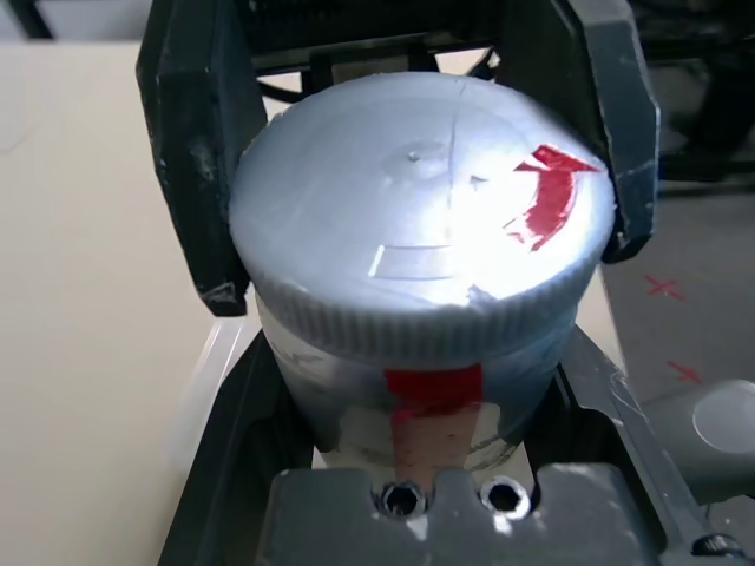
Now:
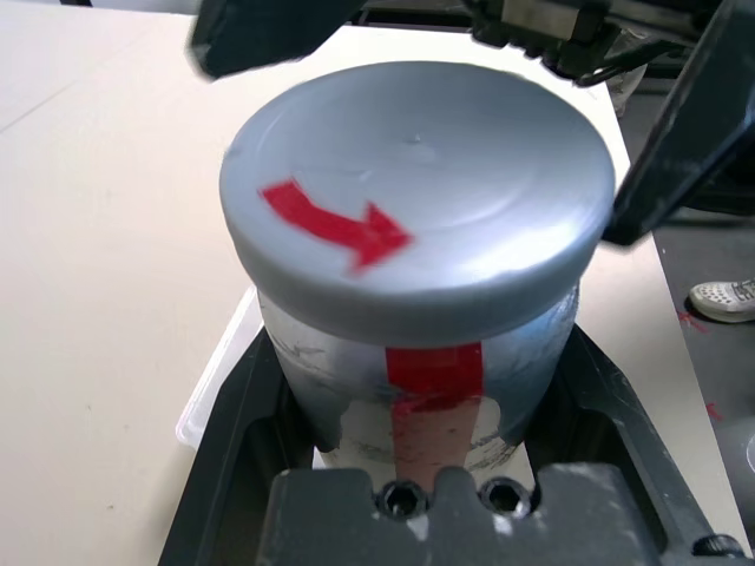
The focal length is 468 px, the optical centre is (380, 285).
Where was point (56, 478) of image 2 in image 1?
[47, 510]
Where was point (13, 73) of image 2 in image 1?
out of view
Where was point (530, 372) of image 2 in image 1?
on the gripper
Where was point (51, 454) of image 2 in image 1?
[41, 489]
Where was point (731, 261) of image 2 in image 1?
[706, 228]
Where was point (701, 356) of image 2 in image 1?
[681, 324]
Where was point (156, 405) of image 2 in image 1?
[136, 433]
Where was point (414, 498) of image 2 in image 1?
on the gripper
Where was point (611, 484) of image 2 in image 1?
on the gripper
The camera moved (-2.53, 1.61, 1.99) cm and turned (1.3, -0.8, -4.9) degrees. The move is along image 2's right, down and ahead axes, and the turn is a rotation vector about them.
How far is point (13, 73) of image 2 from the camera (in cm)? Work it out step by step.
Match in image 1: out of view, so can't triangulate
Estimated depth ≈ 50.9 cm
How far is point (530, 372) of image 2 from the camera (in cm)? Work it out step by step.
Match in image 1: it moves with the camera, so can't triangulate
Estimated depth ≈ 8.1 cm
